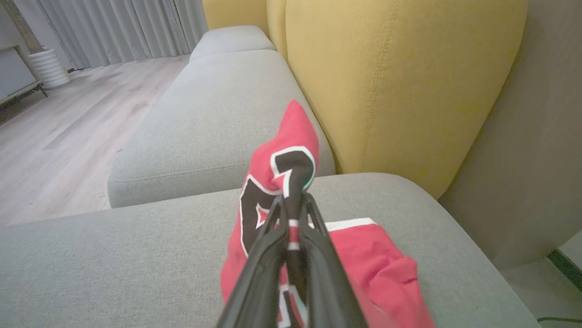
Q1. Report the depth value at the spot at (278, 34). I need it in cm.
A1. It's roughly 138.0cm from the lens.

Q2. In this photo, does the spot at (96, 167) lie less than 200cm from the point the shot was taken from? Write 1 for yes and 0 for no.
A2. 1

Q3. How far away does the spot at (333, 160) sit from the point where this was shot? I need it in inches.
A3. 22.4in or so.

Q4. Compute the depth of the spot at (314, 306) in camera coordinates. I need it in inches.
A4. Around 2.3in.

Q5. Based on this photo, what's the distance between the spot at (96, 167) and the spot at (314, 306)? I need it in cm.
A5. Around 147.4cm, point to point.

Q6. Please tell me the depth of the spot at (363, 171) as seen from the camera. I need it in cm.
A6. Close to 52.9cm.

